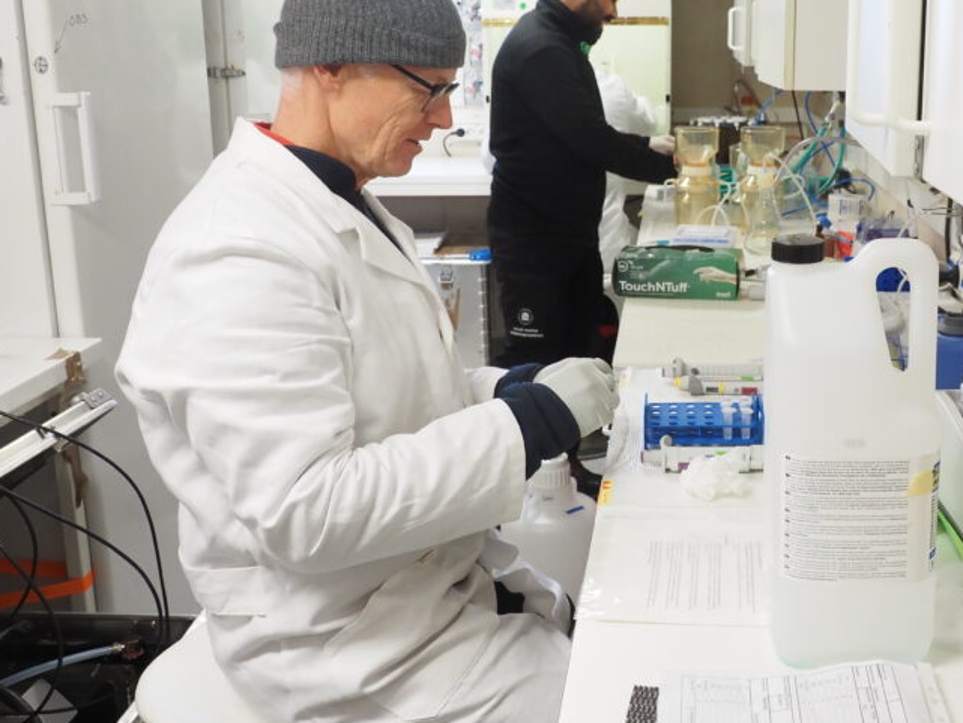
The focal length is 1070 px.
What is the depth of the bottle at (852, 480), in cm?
92.3
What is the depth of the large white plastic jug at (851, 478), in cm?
92.3
